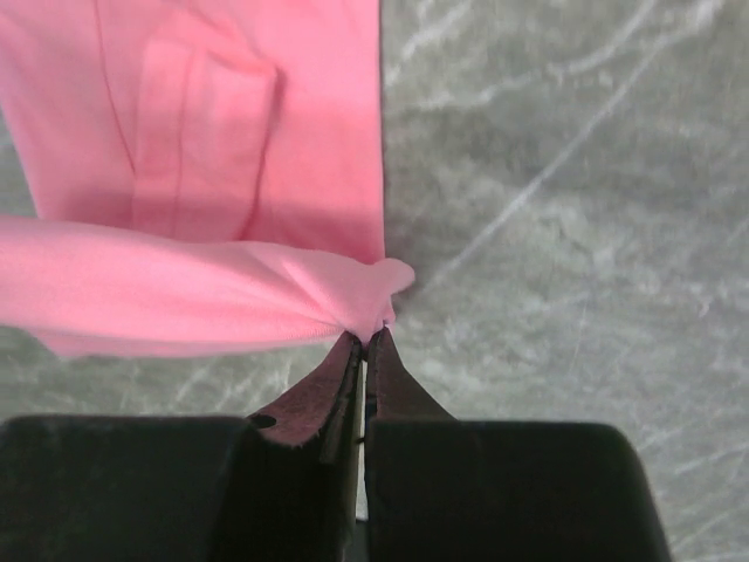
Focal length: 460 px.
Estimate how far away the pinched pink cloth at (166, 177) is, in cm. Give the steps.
True size: about 21.4 cm
Endpoints: (27, 177), (382, 177)
Size in pixels = 382 - 27 = 355 px
Depth = focal length * true size / size in pixels = 460 * 21.4 / 355 = 27.7 cm
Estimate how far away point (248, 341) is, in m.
0.15
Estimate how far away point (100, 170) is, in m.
0.27
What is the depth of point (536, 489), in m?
0.03
